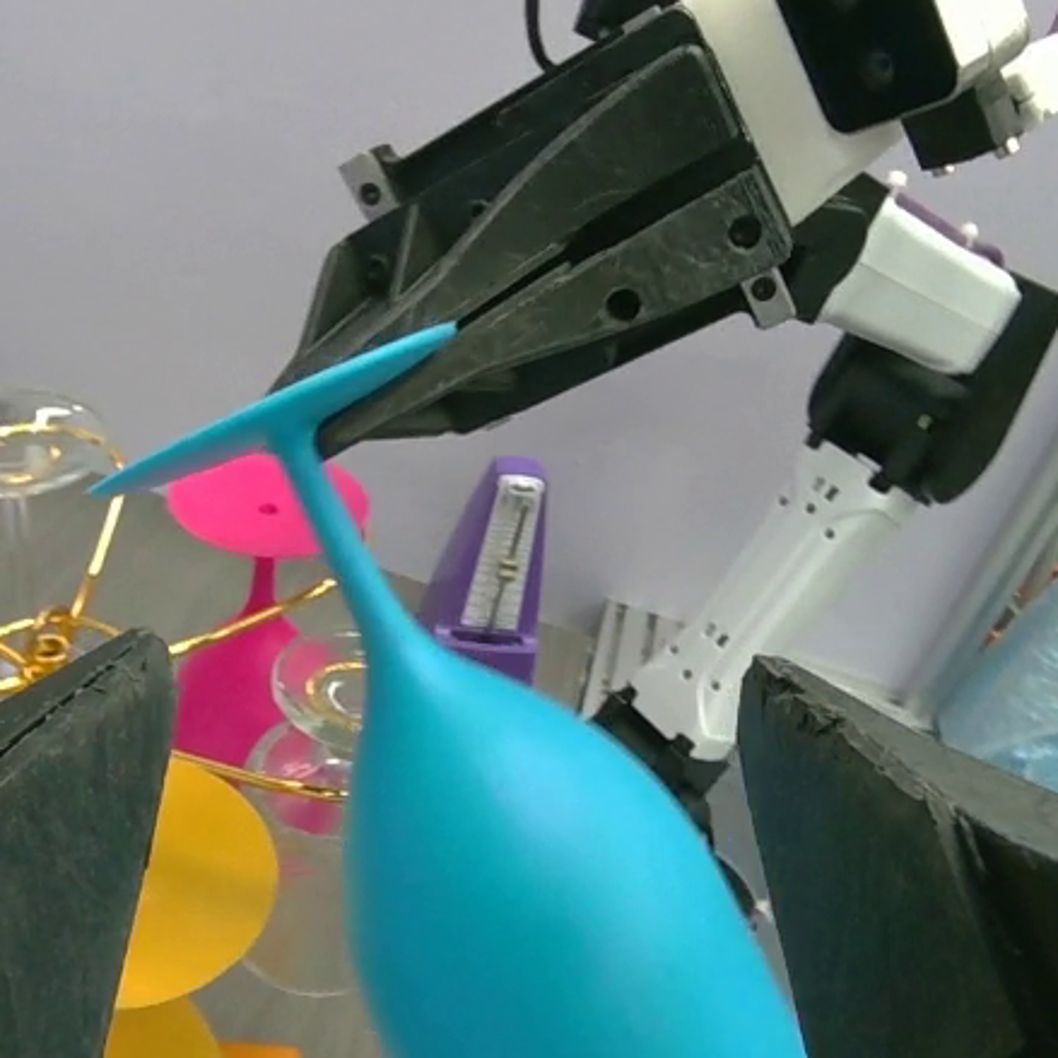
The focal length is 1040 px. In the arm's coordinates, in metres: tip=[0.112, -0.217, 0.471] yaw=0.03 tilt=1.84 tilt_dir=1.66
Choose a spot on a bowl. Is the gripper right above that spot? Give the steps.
Bowl: pixel (541, 895)
Going straight down, the gripper lands at: (373, 967)
Offset right in the image ≈ 0.026 m
Offset up in the image ≈ 0.002 m
Image right, in the arm's axes = (cos(yaw), sin(yaw)) = (cos(0.03), sin(0.03)) = (1.000, 0.030)
Image up, in the arm's axes = (-sin(yaw), cos(yaw)) = (-0.030, 1.000)
Move = offset right × image right + offset up × image up = 0.026 × (1.000, 0.030) + 0.002 × (-0.030, 1.000) = (0.026, 0.003) m
Goal = tip + move = (0.112, -0.217) + (0.026, 0.003) = (0.138, -0.214) m
Length of the move = √(0.026² + 0.003²) = 0.026 m
Lined up (within 0.02 m)? 0.026 ≥ 0.02, so no
